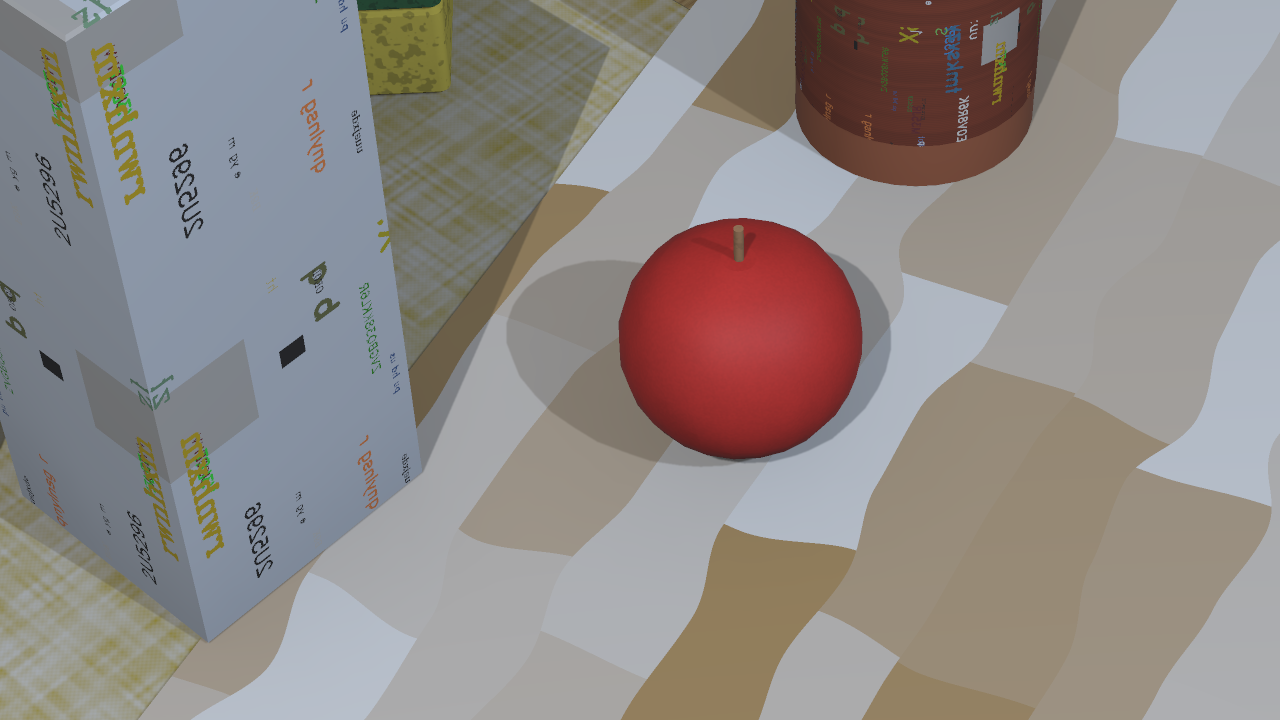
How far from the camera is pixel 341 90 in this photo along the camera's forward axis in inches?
24.81

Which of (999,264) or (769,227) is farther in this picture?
(999,264)

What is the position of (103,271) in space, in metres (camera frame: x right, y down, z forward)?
(-0.113, -0.019, 0.610)

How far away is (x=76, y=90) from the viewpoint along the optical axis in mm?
567

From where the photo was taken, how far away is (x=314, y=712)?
0.68 meters

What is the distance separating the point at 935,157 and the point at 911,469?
0.10 meters

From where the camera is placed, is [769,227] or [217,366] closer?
[217,366]

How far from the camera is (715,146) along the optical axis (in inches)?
31.94

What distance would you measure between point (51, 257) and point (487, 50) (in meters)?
0.24

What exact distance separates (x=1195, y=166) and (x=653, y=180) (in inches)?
5.90

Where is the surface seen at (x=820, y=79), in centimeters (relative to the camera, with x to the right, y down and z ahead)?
(4.9, -7.6, 78.8)

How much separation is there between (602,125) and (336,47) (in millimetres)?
205

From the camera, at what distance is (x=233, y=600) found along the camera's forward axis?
0.70 meters

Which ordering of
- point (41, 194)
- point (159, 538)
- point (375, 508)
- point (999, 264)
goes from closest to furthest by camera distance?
1. point (41, 194)
2. point (159, 538)
3. point (375, 508)
4. point (999, 264)

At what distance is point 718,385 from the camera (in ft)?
2.28

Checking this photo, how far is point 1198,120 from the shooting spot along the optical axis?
81.1 centimetres

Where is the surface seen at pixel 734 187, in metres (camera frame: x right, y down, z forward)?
(0.026, -0.048, 0.800)

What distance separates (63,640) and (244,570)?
4.9cm

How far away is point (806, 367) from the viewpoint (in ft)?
2.29

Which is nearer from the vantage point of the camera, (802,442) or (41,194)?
(41,194)

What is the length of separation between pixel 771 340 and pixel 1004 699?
0.332 feet

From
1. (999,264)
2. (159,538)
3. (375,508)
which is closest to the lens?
(159,538)

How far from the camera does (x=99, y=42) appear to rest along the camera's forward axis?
565mm
